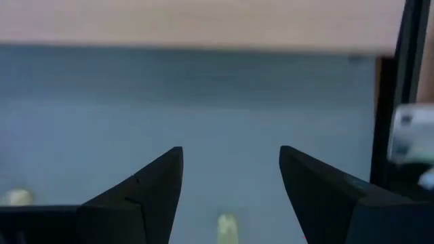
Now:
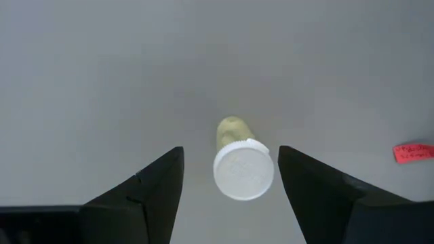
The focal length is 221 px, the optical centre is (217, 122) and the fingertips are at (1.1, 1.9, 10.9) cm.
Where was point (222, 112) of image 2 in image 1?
[219, 208]
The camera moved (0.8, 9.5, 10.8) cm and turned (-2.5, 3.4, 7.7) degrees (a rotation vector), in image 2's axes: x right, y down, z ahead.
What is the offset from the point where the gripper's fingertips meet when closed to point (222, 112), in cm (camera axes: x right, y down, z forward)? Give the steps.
Match in image 1: (219, 208)
Lens distortion: small
With the camera's turn undone = (219, 208) rotated by (2.5, -3.4, -7.7) degrees = (217, 197)
Disparity in y = 197 - 112 = 85 px
Pixels from centre = 197 - 122 = 75 px
Depth = (focal length * move down - pixels from centre * move ahead) / disparity = (221 * 9.5 - 75 * 10.8) / 85 = (2099.5 - 810) / 85 = 1289.5 / 85 = 15.2 cm
Right of the camera = (x - centre x) * depth / focal length = (222 - 217) * 15.2 / 221 = 0.3 cm
Down from the camera = (y - centre y) * depth / focal length = (112 - 122) * 15.2 / 221 = -0.7 cm
Offset = (right, down, depth) - fingertips = (0.3, -0.7, 15.2) - (1.1, 1.9, 10.9) = (-0.8, -2.6, 4.3) cm
If I closed now, would that point be between the fingertips? no
